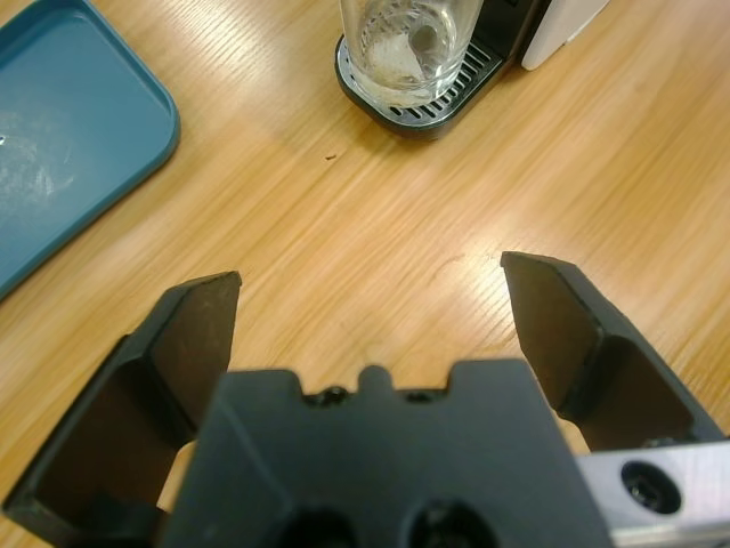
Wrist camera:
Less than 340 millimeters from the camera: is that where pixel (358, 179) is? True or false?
true

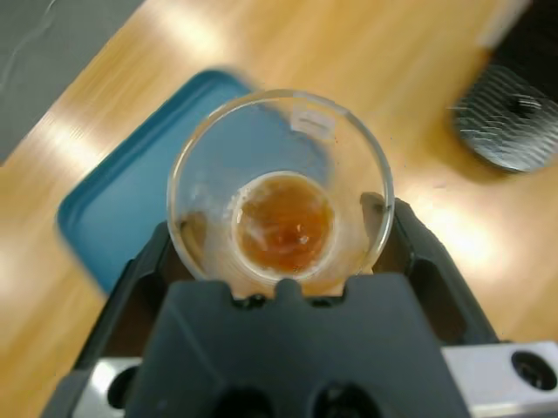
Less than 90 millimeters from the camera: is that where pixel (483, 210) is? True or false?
false

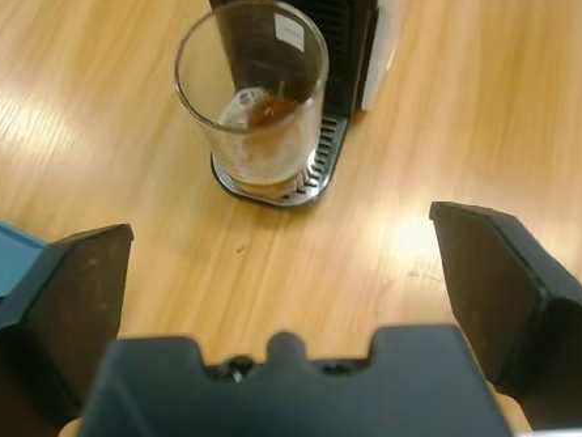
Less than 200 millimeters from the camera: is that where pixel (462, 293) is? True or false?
true

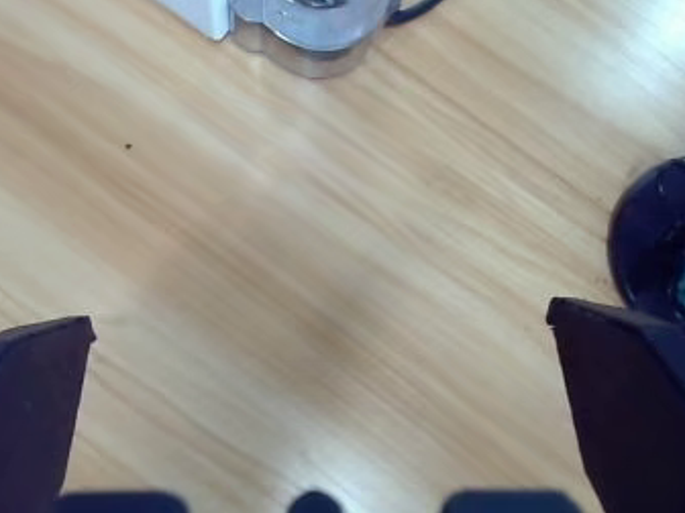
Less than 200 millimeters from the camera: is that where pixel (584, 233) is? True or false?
false

